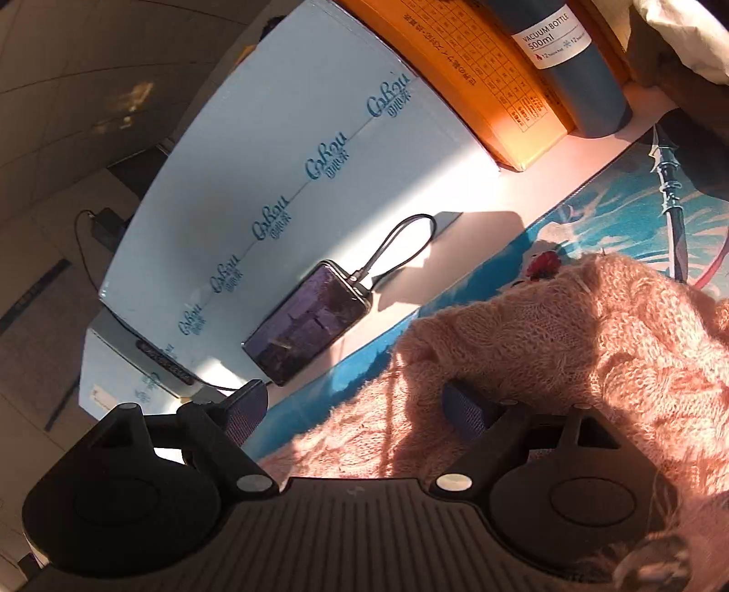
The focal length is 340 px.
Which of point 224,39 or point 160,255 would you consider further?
point 224,39

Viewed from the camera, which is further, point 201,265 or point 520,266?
point 201,265

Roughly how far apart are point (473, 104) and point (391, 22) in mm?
109

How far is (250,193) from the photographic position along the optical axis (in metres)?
0.328

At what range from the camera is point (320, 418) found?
0.974ft

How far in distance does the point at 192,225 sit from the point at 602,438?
388mm

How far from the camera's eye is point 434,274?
31.0cm

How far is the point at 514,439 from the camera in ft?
0.234

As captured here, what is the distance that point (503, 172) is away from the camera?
0.322 meters

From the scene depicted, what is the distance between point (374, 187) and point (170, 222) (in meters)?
0.230

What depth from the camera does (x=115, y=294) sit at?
0.383 meters

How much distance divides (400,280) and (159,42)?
3108 millimetres

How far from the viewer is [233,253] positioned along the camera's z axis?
14.13 inches

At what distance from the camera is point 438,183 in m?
0.326

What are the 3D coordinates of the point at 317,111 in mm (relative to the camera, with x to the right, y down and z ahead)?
(-34, -185, 291)

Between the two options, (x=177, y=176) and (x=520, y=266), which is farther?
(x=177, y=176)

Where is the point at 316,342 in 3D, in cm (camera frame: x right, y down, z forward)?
(-4.1, 4.4, 38.6)
